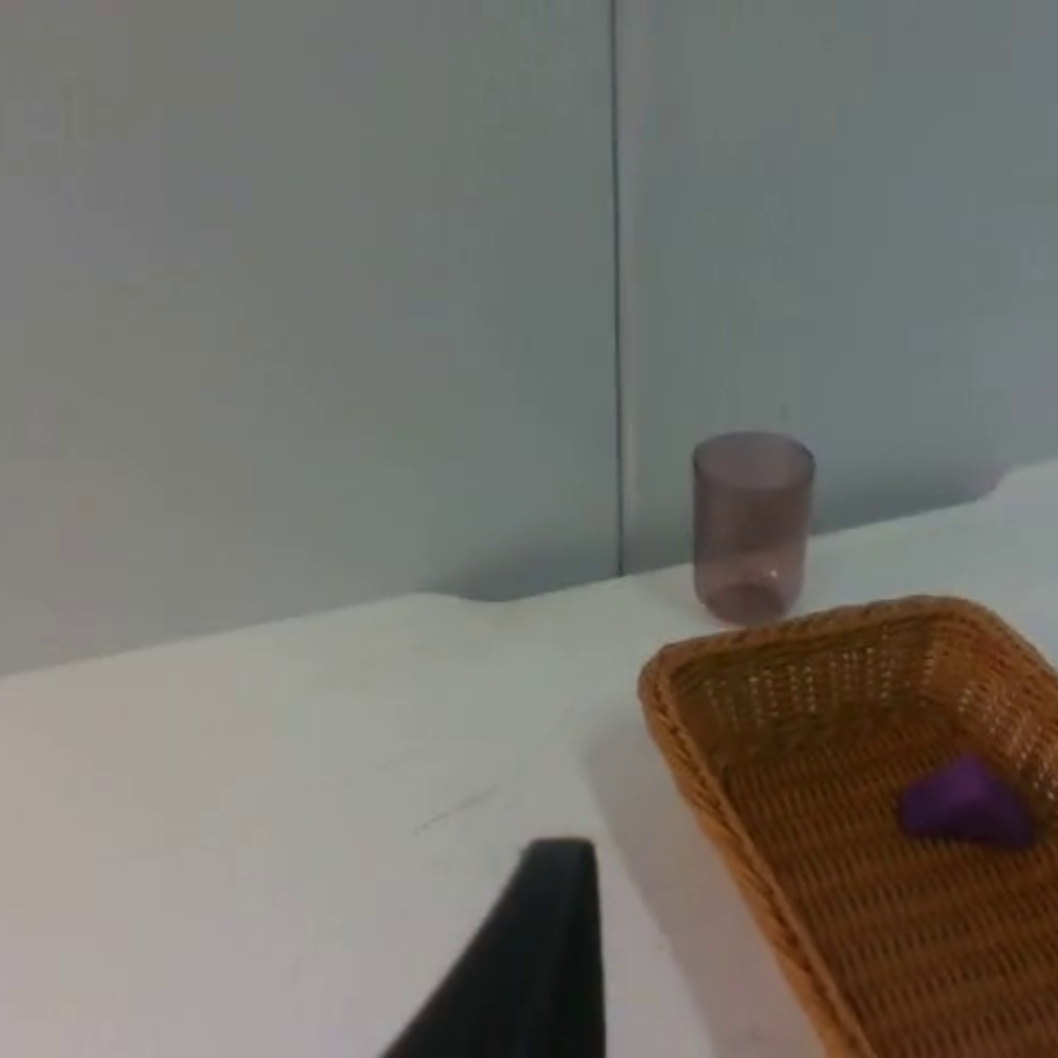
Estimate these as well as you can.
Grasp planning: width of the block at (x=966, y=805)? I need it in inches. 1.6 inches
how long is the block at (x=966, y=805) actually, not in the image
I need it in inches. 2.2 inches
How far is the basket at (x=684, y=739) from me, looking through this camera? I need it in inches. 24.0 inches
